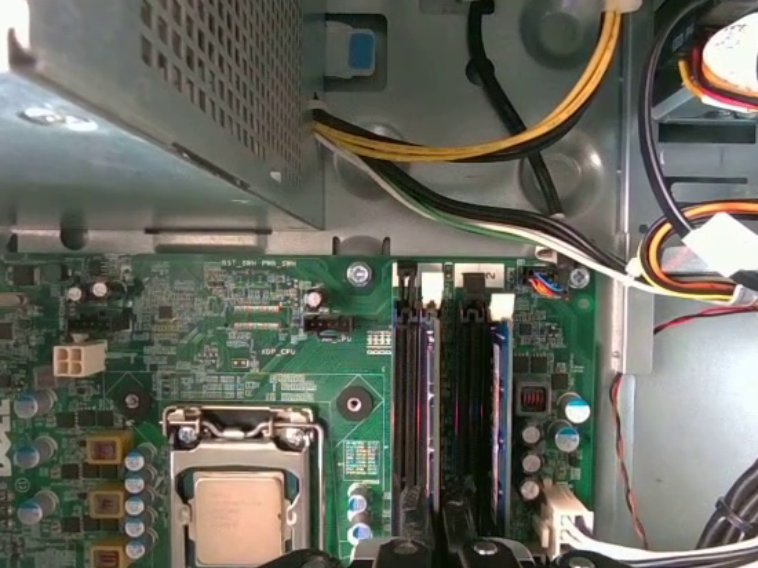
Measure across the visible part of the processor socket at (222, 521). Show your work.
Real size ≈ 3.2 cm
Endpoints: (189, 521), (284, 521)
Size in the image = 284 - 189 = 95 px
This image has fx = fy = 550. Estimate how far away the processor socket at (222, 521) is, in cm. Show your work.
Depth = focal length × real size / size in the image = 550 × 3.2 / 95 = 18.5 cm
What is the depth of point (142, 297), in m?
0.183
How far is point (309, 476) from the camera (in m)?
0.180
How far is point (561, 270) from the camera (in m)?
0.179
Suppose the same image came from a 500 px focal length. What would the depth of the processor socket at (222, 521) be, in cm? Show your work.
Depth = focal length × real size / size in the image = 500 × 3.2 / 95 = 16.8 cm
